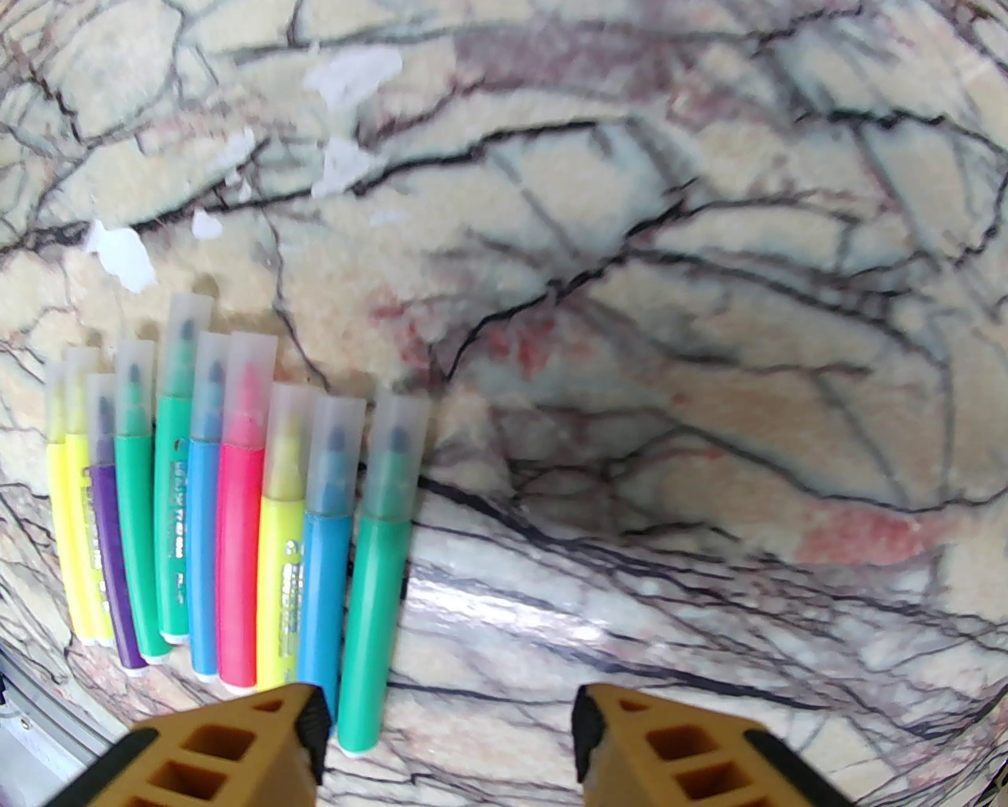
The pen caps located at column 250, row 371 to the outermost green pen located at column 377, row 567, how far, in cm? Return JSON.
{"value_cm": 7.0}
Jaw opening for the outermost green pen, in cm? Return JSON.
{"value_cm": 1.5}
